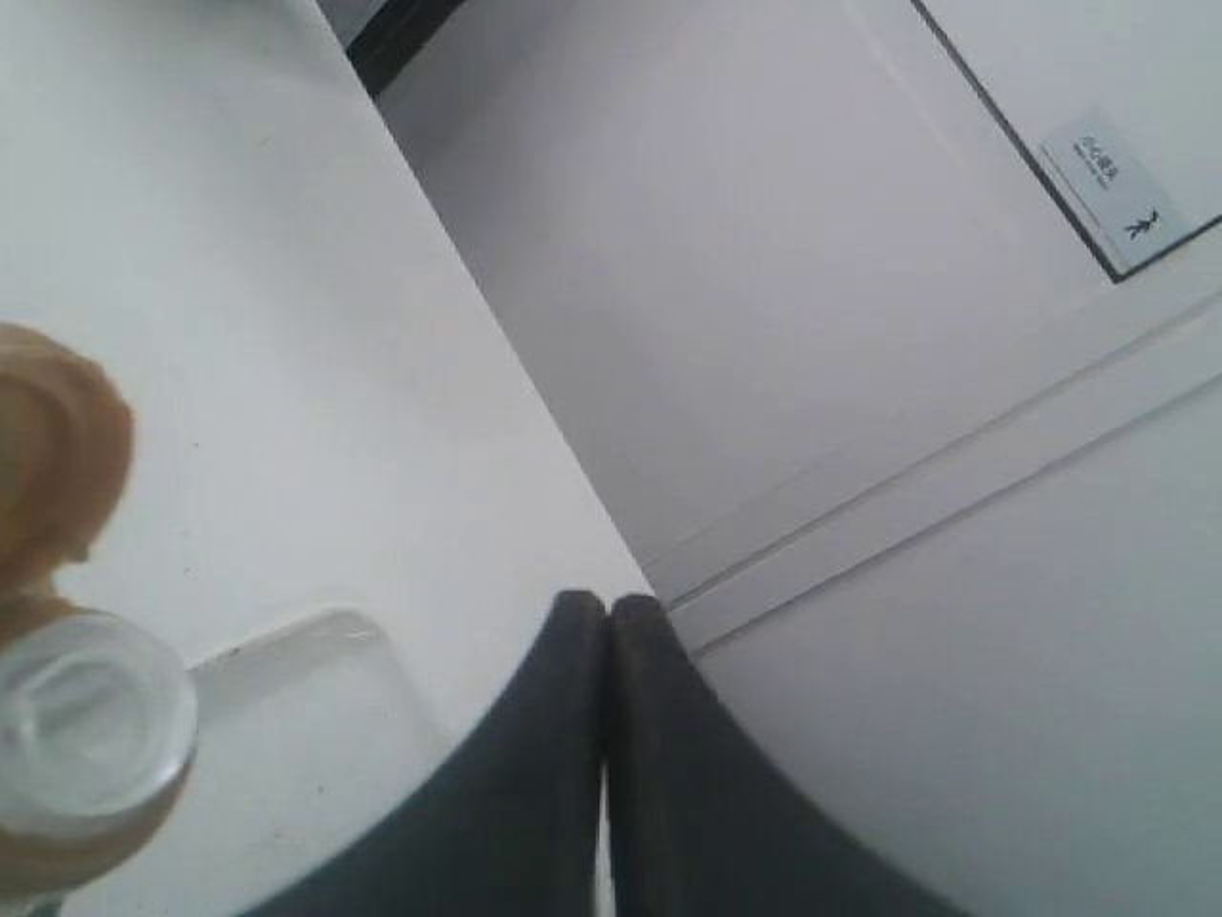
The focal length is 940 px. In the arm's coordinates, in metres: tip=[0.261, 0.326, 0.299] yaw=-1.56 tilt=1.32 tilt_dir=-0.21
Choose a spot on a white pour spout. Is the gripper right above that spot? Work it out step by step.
White pour spout: pixel (79, 717)
Going straight down, the gripper lands: below the picture
Error right in the picture ≈ -0.043 m
Error up in the picture ≈ 0.001 m
Picture right, in the arm's axes = (cos(yaw), sin(yaw)) = (cos(-1.56), sin(-1.56)) = (0.011, -1.000)
Picture up, in the arm's axes = (-sin(yaw), cos(yaw)) = (1.000, 0.011)
Move = error right × picture right + error up × picture up = -0.043 × (0.011, -1.000) + 0.001 × (1.000, 0.011) = (0.001, 0.043) m
New position = tip + move = (0.261, 0.326) + (0.001, 0.043) = (0.262, 0.369) m
Length of the move = √(0.001² + 0.043²) = 0.043 m
Lined up (within 0.02 m)? 0.043 ≥ 0.02, so no
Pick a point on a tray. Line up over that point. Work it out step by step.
Tray: pixel (316, 698)
Going straight down, the gripper lands: below the picture
Error right in the picture ≈ 0.091 m
Error up in the picture ≈ 0.182 m
Picture right, in the arm's axes = (cos(yaw), sin(yaw)) = (cos(-1.56), sin(-1.56)) = (0.011, -1.000)
Picture up, in the arm's axes = (-sin(yaw), cos(yaw)) = (1.000, 0.011)
Move = error right × picture right + error up × picture up = 0.091 × (0.011, -1.000) + 0.182 × (1.000, 0.011) = (0.183, -0.089) m
New position = tip + move = (0.261, 0.326) + (0.183, -0.089) = (0.444, 0.237) m
Length of the move = √(0.183² + (-0.089)²) = 0.203 m
Lined up before moving (within 0.02 m)? 0.203 ≥ 0.02, so no
